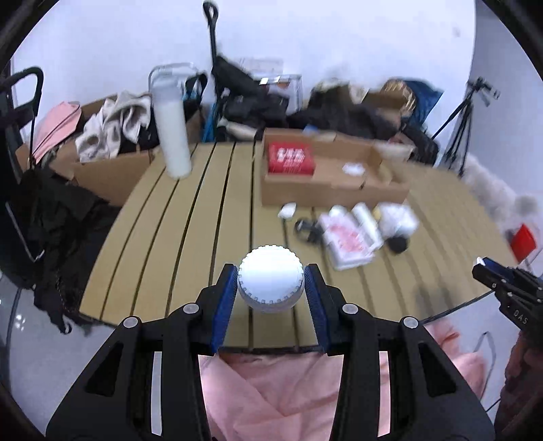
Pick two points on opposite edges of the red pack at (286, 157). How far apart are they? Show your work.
Physical span ≈ 10.8 cm
Endpoints: (267, 157), (313, 159)
Span in the image = sqrt((313 - 267)^2 + (159 - 157)^2) = 46 px
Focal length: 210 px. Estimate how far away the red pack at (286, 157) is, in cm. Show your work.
Depth = focal length * physical span / span in the image = 210 * 10.8 / 46 = 49.3 cm
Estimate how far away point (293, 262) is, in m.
0.115
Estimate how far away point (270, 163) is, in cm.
44.4
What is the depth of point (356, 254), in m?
0.308
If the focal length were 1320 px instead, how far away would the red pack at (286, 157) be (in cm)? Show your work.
Depth = focal length * physical span / span in the image = 1320 * 10.8 / 46 = 309.9 cm
